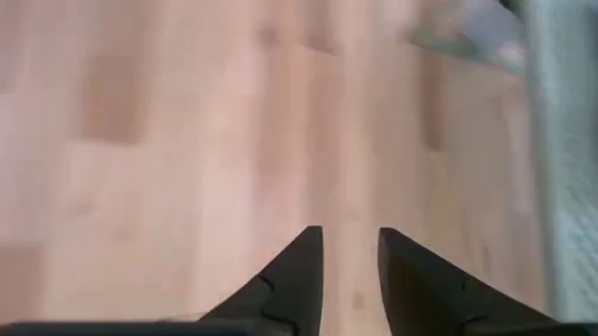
> From where this photo was taken, how far away is pixel (x=543, y=203)? (Unit: meters) Format: JSON
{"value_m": 0.228}
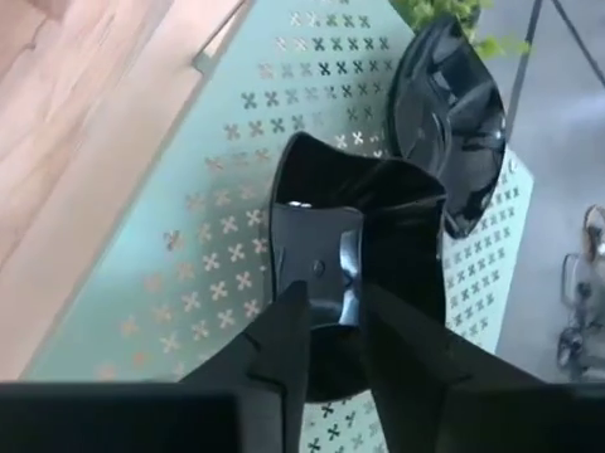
> From where this photo was taken, how far away is pixel (x=48, y=267)? (Unit: meters) Format: JSON
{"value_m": 0.247}
